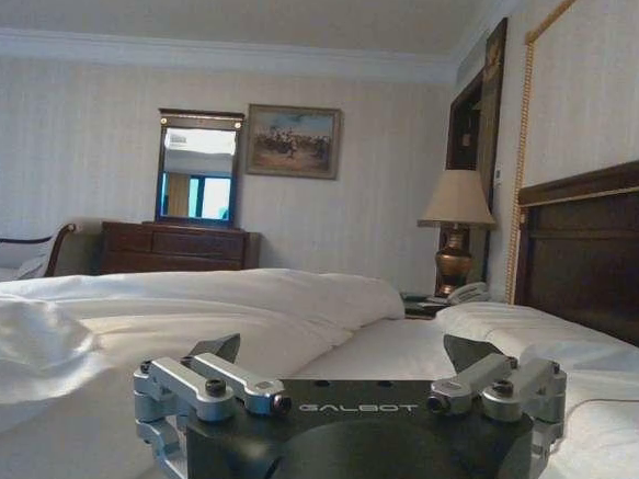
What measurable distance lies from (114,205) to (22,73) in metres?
1.42

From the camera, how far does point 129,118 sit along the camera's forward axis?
12.289 feet

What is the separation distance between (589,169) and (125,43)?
3.75m

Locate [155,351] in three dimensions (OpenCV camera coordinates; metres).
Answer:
(-0.244, 0.166, 0.637)

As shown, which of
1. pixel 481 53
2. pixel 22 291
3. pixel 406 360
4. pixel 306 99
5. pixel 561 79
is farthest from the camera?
pixel 306 99

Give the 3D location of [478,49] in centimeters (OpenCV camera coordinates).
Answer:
(111.4, -132.9, 300.0)

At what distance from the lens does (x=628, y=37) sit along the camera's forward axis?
4.480ft

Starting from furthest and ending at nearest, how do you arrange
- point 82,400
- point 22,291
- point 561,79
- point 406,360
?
point 561,79, point 406,360, point 22,291, point 82,400

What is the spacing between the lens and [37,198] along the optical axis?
3776 mm

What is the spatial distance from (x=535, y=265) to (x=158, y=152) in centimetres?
311.6

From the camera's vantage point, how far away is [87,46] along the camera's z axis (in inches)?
147.99

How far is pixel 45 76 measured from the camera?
3774 millimetres

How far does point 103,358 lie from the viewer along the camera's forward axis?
49.1 cm

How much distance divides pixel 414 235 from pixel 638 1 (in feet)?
8.00

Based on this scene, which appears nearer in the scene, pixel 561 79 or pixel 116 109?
pixel 561 79

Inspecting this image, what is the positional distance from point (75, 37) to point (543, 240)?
13.280ft

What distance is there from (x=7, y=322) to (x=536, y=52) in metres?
2.33

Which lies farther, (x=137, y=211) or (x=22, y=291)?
(x=137, y=211)

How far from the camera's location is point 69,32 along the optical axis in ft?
12.11

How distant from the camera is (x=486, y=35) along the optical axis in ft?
9.35

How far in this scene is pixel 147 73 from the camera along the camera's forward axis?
374.0 centimetres

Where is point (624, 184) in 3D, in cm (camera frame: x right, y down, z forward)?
(89.1, -16.0, 124.2)

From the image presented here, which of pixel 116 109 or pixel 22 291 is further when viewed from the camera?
pixel 116 109
